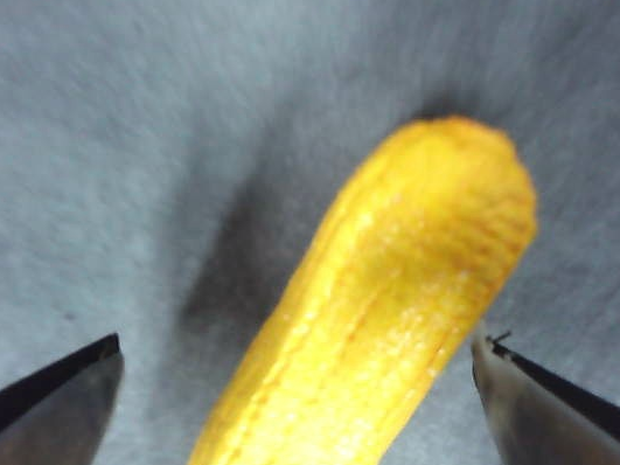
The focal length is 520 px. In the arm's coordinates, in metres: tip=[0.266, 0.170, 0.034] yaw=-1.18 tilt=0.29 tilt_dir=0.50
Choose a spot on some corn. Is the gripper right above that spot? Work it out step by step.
Corn: pixel (369, 342)
Where the gripper would land: (306, 373)
Offset right in the picture ≈ 0.014 m
Offset up in the picture ≈ 0.010 m
Picture right, in the arm's axes = (cos(yaw), sin(yaw)) = (cos(-1.18), sin(-1.18)) = (0.381, -0.925)
Picture up, in the arm's axes = (-sin(yaw), cos(yaw)) = (0.925, 0.381)
Move = offset right * picture right + offset up * picture up = 0.014 * (0.381, -0.925) + 0.010 * (0.925, 0.381) = (0.015, -0.009) m
Goal = tip + move = (0.266, 0.170) + (0.015, -0.009) = (0.281, 0.161) m
Distance to move = sqrt(0.015^2 + (-0.009)^2) = 0.017 m
Lined up (within 0.02 m)? 0.017 < 0.02, so yes
